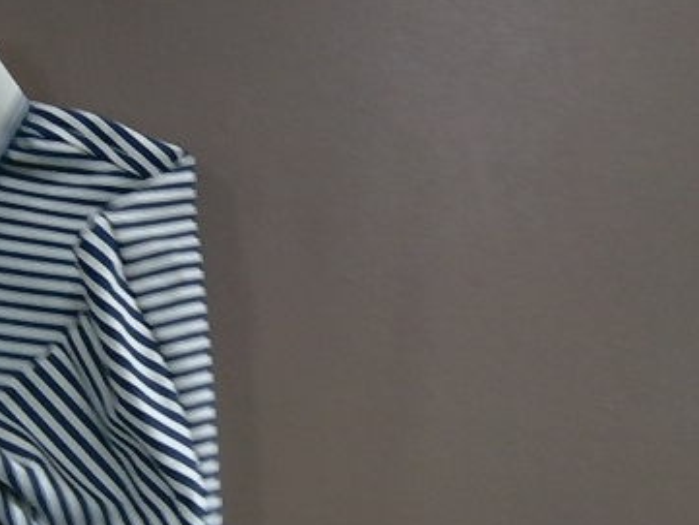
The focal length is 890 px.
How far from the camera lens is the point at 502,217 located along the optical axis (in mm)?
347

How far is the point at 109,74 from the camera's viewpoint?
0.344m

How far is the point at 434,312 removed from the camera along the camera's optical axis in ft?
1.103

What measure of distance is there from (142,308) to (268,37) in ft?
0.402

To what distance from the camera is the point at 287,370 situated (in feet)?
1.071

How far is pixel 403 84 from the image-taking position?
35.5 centimetres

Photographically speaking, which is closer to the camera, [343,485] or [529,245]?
[343,485]

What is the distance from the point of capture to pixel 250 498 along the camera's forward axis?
0.315 metres

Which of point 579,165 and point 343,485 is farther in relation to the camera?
point 579,165

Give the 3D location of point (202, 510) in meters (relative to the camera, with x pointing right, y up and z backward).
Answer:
(-0.049, -0.083, -0.294)

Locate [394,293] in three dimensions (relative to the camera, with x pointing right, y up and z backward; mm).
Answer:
(16, -12, -337)

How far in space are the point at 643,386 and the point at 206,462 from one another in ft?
0.533

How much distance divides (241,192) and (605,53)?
6.01 inches

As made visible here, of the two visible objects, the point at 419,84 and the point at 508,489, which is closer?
the point at 508,489

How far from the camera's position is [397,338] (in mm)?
333

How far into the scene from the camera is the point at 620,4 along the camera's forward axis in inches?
14.57

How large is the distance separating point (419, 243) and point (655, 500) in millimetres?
126

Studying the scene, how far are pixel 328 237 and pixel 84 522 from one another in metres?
0.135

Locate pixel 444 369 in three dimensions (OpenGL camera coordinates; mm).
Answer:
(35, -39, -332)

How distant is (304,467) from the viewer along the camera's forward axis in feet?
1.048

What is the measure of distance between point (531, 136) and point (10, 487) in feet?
0.758
